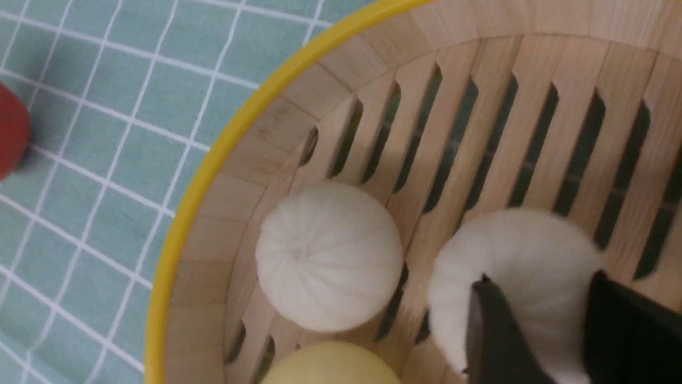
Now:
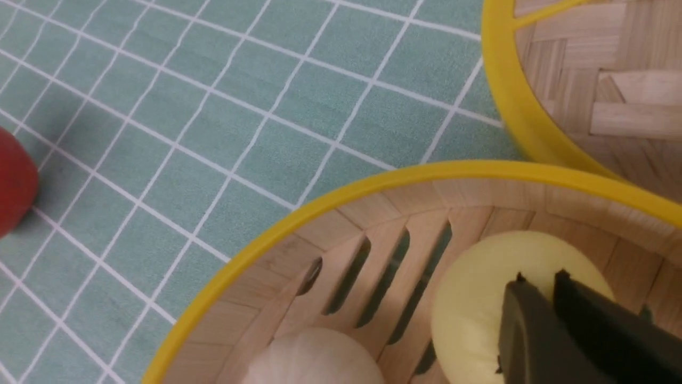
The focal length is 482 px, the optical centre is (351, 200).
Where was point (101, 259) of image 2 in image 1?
[107, 180]
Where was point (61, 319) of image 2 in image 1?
[81, 241]
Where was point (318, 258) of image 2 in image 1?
[313, 128]
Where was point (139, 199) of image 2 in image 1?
[132, 117]
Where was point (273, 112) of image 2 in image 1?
[245, 3]
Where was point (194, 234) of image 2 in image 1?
[191, 139]
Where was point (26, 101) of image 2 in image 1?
[1, 43]
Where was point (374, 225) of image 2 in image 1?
[363, 85]
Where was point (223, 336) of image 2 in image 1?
[234, 210]
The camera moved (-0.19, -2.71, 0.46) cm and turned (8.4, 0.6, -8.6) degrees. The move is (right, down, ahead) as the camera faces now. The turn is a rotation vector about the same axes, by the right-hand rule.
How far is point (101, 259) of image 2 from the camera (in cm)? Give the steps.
Match in image 1: (107, 180)
Lens distortion: small
Corrected for the turn = (107, 180) rotated by (-8.4, -0.6, 8.6) degrees = (101, 214)
Disparity in y = 214 - 259 = -45 px
Pixels from centre = 214 - 200 = 14 px
Depth = (focal length * move down - pixels from centre * move ahead) / disparity = (482 * (-2.71) - 14 * 0.46) / (-45) = (-1306.22 - 6.44) / (-45) = -1312.66 / (-45) = 29.2 cm
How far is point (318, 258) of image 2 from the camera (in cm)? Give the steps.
Match in image 1: (313, 128)
Lens distortion: small
Corrected for the turn = (313, 128) rotated by (-8.4, -0.6, 8.6) degrees = (314, 194)
Disparity in y = 194 - 258 = -64 px
Pixels from centre = 194 - 200 = -6 px
Depth = (focal length * move down - pixels from centre * move ahead) / disparity = (482 * (-2.71) - (-6) * 0.46) / (-64) = (-1306.22 - (-2.76)) / (-64) = -1303.46 / (-64) = 20.4 cm
